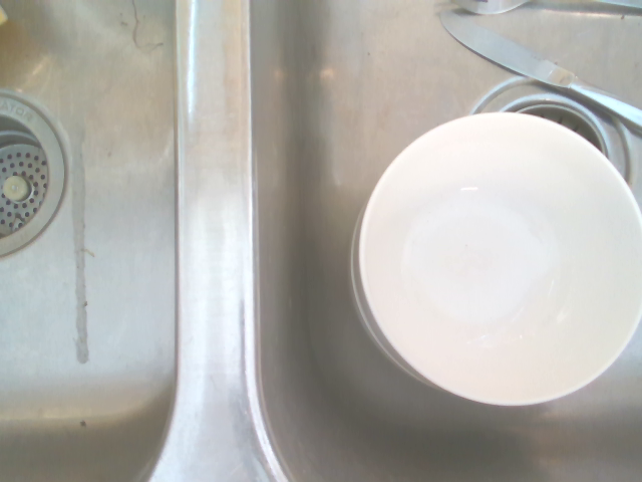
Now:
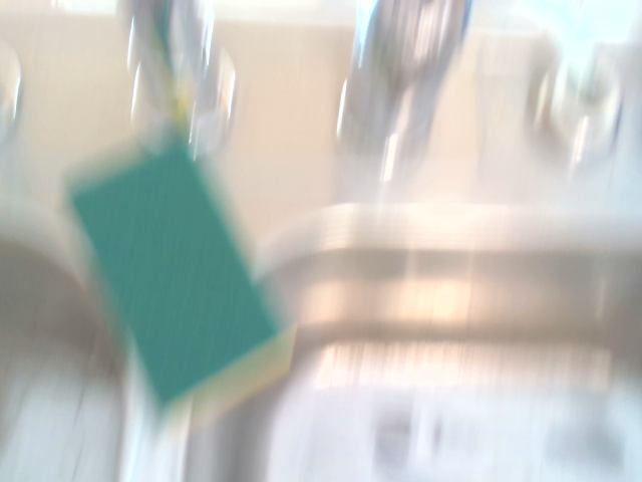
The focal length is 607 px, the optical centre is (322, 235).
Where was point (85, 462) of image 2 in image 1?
[143, 36]
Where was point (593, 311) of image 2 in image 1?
out of view
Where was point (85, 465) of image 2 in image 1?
[143, 39]
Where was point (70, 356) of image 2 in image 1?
out of view
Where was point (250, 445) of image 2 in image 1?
[308, 17]
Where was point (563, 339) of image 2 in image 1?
out of view
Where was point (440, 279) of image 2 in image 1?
out of view
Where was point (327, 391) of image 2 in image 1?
out of view
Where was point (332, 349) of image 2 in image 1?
out of view
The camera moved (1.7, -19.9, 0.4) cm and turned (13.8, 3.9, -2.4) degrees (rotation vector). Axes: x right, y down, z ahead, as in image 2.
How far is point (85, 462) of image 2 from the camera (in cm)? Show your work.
In image 1: (143, 36)
Lens distortion: small
Without the rotation = (143, 36) rotated by (-13.8, -3.9, 2.4) degrees = (112, 178)
Disparity in y = 178 − 462 = -284 px
Pixels from centre = 178 − 235 = -57 px
Depth = (focal length × move down − pixels from centre × move ahead) ÷ disparity = (607 × (-19.9) − (-57) × 0.4) ÷ (-284) = (-12079.3 − (-22.8)) ÷ (-284) = -12056.5 ÷ (-284) = 42.5 cm
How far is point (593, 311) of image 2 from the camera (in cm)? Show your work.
In image 1: out of view, so can't triangulate
Depth ≈ 47.4 cm
